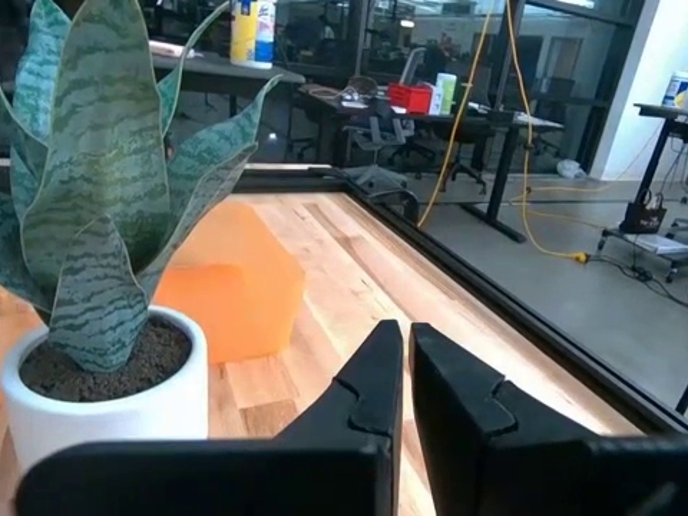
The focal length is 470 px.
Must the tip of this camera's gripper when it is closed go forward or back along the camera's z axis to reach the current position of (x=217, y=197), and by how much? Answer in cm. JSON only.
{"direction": "forward", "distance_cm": 10.1}

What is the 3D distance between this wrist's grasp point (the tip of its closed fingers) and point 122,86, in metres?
0.115

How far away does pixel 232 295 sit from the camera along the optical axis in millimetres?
327

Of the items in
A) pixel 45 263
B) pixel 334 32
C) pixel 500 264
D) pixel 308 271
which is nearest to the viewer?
pixel 45 263

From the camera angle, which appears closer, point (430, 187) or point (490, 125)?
point (490, 125)

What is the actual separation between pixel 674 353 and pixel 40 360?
2379mm

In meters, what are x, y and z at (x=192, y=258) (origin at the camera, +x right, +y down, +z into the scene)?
(-0.154, 0.001, 0.482)

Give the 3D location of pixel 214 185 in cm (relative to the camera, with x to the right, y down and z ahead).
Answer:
(-5.6, -3.1, 20.2)

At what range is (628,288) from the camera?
2506 mm

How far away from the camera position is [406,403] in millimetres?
308

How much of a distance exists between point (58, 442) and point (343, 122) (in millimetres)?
2492

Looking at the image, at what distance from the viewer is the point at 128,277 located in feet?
0.653

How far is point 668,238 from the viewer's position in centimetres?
300.6

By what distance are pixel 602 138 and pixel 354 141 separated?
2554 millimetres

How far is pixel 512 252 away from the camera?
2.821 m

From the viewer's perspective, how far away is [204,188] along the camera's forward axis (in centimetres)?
19.8

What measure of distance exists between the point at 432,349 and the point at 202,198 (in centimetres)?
14.7

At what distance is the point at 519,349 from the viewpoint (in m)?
0.408

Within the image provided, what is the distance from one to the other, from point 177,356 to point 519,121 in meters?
2.960

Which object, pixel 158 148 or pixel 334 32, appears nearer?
pixel 158 148

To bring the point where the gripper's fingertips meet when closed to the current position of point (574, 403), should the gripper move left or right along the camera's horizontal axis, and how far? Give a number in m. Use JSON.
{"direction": "right", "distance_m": 0.161}

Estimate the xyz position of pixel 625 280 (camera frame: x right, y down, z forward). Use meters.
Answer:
(1.645, 0.130, 2.602)

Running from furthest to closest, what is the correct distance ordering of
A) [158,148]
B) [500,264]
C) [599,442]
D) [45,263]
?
[500,264], [45,263], [158,148], [599,442]

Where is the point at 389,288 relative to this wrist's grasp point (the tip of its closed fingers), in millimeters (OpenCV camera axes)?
(32, 14, 382)

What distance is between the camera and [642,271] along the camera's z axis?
8.760ft

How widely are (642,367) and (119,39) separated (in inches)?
86.85

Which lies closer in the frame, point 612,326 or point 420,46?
point 612,326
